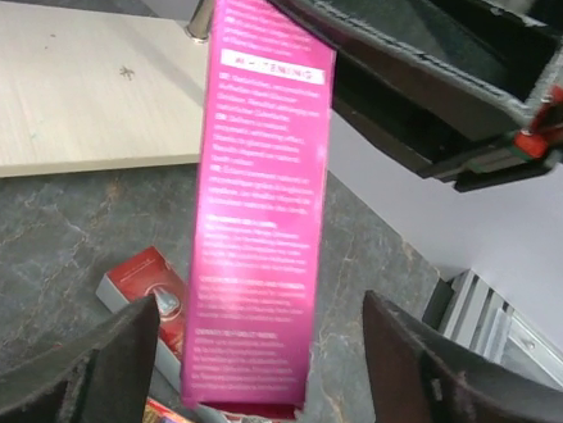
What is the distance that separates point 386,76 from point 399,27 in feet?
0.039

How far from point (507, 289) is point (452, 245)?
4.24 inches

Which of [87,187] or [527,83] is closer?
[527,83]

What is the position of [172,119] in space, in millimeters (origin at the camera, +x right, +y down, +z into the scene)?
(-113, -94, 524)

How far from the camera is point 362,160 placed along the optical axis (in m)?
0.701

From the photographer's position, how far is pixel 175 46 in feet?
1.928

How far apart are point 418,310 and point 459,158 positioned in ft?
1.731

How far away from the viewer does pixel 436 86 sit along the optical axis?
0.127 metres

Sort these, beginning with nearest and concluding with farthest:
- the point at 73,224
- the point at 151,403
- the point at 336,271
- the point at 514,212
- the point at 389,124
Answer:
the point at 389,124, the point at 151,403, the point at 73,224, the point at 336,271, the point at 514,212

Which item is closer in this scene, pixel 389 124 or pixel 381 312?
pixel 381 312

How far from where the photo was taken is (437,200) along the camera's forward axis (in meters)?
0.692

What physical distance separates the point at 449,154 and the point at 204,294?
0.287 ft

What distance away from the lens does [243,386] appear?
0.117 metres

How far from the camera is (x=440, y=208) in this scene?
695 mm

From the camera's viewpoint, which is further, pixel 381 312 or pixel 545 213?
pixel 545 213

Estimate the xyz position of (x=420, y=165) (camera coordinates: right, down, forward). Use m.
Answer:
(0.047, -0.015, 0.172)

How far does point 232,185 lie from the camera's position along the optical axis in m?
0.122

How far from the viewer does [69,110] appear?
465 mm

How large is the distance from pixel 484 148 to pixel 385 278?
1.719 feet

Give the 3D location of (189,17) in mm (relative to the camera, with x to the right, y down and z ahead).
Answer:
(-132, -277, 730)

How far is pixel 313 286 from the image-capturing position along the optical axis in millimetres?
125

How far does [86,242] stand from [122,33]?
240mm

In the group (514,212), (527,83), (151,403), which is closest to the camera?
(527,83)
